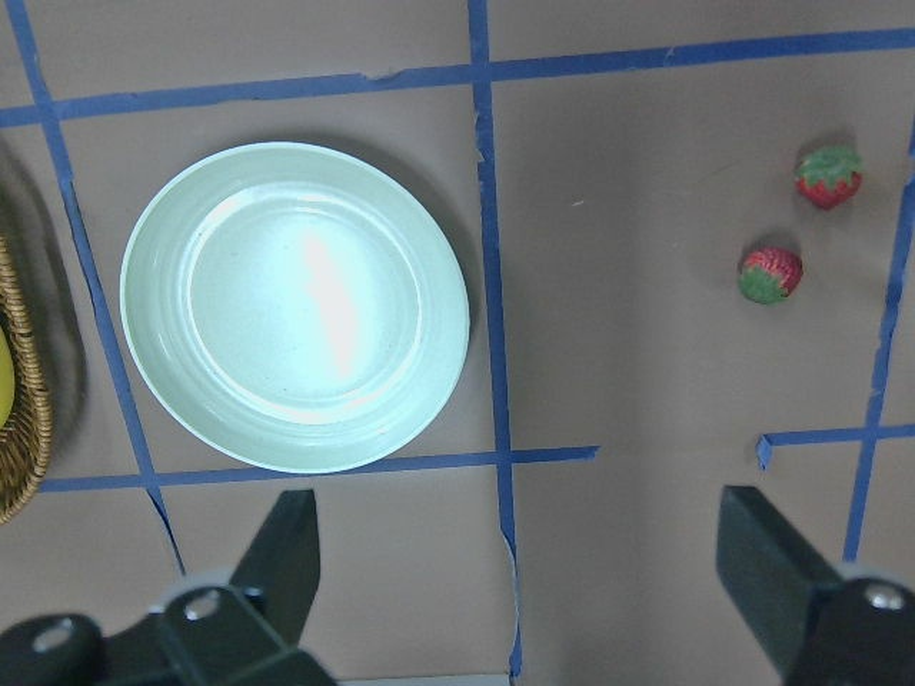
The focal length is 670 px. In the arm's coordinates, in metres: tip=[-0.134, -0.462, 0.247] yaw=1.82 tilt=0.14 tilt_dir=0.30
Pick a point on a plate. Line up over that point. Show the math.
Plate: pixel (296, 320)
Where the gripper would land: (493, 262)
Gap right in the image ≈ -0.118 m
Gap up in the image ≈ -0.032 m
Image right, in the arm's axes = (cos(yaw), sin(yaw)) = (cos(1.82), sin(1.82)) = (-0.247, 0.969)
Image up, in the arm's axes = (-sin(yaw), cos(yaw)) = (-0.969, -0.247)
Move = gap right × image right + gap up × image up = -0.118 × (-0.247, 0.969) + (-0.032) × (-0.969, -0.247) = (0.060, -0.106) m
Goal = tip + move = (-0.134, -0.462) + (0.060, -0.106) = (-0.074, -0.568) m
Length of the move = √(0.060² + (-0.106)²) = 0.122 m
Lined up to begin with (within 0.02 m)? 0.122 ≥ 0.02, so no
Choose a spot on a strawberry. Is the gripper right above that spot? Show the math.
Strawberry: pixel (827, 179)
Where the gripper would land: (493, 262)
Gap right in the image ≈ 0.173 m
Gap up in the image ≈ 0.049 m
Image right, in the arm's axes = (cos(yaw), sin(yaw)) = (cos(1.82), sin(1.82)) = (-0.247, 0.969)
Image up, in the arm's axes = (-sin(yaw), cos(yaw)) = (-0.969, -0.247)
Move = gap right × image right + gap up × image up = 0.173 × (-0.247, 0.969) + 0.049 × (-0.969, -0.247) = (-0.090, 0.156) m
Goal = tip + move = (-0.134, -0.462) + (-0.090, 0.156) = (-0.224, -0.306) m
Length of the move = √((-0.090)² + 0.156²) = 0.180 m
Lined up (within 0.02 m)? 0.180 ≥ 0.02, so no
